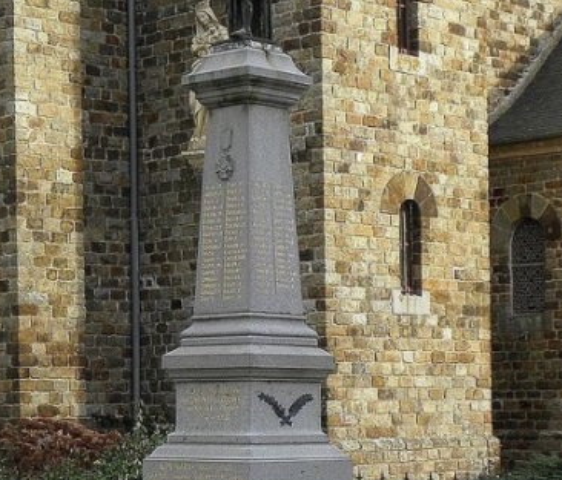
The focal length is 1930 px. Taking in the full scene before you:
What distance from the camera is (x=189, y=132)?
75.7ft

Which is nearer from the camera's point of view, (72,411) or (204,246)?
(204,246)

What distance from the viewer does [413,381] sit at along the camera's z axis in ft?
72.9

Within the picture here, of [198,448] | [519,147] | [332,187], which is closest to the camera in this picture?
[198,448]

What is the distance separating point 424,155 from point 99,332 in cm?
440

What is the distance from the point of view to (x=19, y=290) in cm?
2189

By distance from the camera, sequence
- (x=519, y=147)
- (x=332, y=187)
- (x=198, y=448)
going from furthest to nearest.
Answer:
(x=519, y=147)
(x=332, y=187)
(x=198, y=448)

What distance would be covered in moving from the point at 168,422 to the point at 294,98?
8.76m

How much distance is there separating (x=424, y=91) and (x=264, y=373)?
9.43 meters

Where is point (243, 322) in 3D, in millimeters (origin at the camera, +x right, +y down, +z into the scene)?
(-274, 603, 14055)

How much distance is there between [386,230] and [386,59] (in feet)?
6.52

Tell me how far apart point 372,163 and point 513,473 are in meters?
3.90

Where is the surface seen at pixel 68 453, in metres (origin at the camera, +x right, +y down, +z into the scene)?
(-2.34, 2.35, 21.28)

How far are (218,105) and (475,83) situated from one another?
30.8 feet

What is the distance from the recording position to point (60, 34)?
22651 millimetres

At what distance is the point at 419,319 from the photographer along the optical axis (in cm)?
2242

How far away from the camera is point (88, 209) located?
23106mm

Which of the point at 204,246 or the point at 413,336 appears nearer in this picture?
the point at 204,246

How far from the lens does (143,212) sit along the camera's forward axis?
926 inches

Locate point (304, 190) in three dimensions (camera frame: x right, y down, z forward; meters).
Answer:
(0.26, -0.55, 21.52)

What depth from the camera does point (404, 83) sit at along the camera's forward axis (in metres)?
22.5

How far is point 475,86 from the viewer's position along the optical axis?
23.4 metres
